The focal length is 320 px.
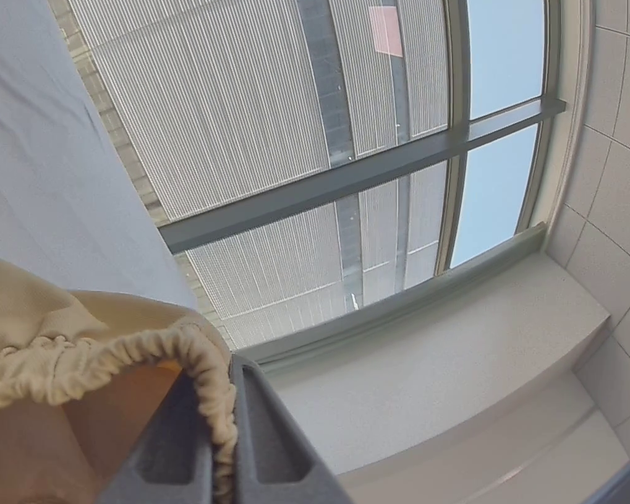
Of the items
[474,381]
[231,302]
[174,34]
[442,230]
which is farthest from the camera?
[442,230]

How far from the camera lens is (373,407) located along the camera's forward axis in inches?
76.09

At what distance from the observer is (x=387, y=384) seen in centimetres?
201.5

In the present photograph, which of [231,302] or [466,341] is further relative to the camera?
[466,341]

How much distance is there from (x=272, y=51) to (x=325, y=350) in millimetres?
1769

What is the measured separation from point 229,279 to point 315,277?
510 millimetres

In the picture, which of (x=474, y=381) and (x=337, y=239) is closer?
(x=337, y=239)

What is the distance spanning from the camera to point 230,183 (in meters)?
1.448

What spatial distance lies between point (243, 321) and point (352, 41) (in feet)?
5.304

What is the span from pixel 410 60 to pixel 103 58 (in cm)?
136.8

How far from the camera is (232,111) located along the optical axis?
1.217m

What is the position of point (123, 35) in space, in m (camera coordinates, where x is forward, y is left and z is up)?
(0.831, 0.645, 0.769)

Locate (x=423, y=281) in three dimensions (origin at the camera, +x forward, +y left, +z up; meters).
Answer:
(2.274, -0.748, -0.211)

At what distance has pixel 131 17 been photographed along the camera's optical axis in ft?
2.631

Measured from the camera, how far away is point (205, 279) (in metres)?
1.624

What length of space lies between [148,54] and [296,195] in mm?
901

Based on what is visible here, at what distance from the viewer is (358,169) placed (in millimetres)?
1593

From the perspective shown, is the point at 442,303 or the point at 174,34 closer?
the point at 174,34

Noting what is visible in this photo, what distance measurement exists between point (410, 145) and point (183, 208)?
1.217 meters

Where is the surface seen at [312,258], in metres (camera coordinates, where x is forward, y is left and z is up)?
(1.816, 0.012, -0.034)

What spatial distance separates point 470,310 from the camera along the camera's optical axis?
2.280 meters

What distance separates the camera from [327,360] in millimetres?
2127

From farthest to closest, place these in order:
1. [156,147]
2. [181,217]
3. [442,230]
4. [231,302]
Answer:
[442,230] > [231,302] > [181,217] > [156,147]
